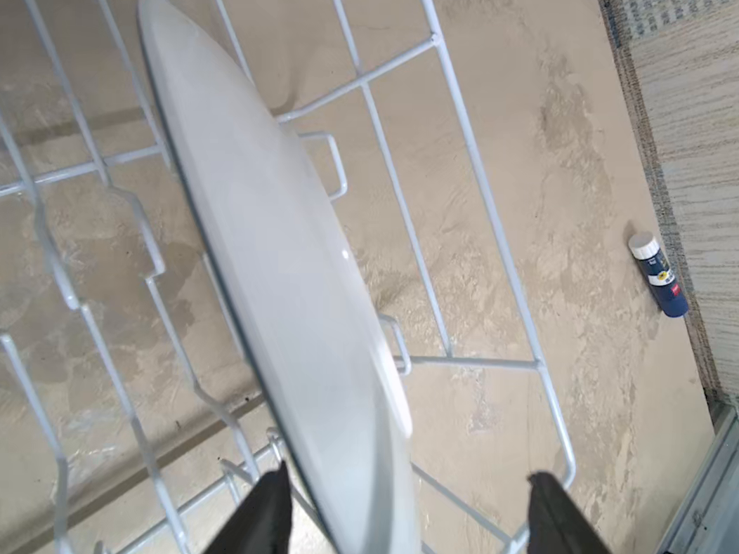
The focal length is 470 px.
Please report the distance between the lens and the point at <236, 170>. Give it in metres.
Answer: About 0.088 metres
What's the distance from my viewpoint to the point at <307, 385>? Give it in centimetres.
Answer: About 8.5 centimetres
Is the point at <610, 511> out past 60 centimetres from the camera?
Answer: No
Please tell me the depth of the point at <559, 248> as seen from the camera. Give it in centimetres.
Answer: About 40.2 centimetres
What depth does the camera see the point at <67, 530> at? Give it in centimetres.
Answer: About 22.6 centimetres
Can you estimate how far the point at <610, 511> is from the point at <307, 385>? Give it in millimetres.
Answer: About 461 millimetres
